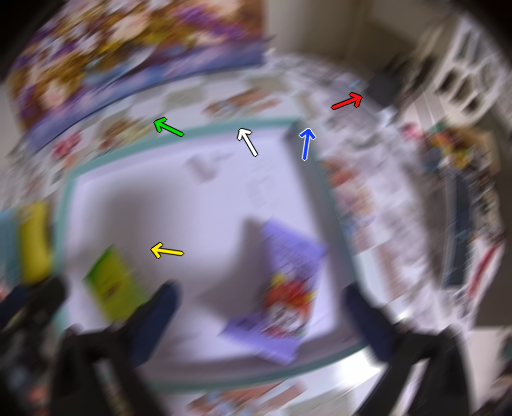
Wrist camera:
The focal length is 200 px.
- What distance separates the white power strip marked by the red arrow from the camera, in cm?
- 23.4 cm
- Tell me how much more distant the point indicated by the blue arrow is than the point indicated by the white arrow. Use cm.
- 3.2 cm
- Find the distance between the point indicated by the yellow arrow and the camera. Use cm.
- 16.2 cm
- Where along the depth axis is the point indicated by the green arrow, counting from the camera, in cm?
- 21.9 cm
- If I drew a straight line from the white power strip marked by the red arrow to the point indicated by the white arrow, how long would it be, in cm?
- 21.0 cm
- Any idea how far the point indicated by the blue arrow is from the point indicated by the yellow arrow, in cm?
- 22.7 cm
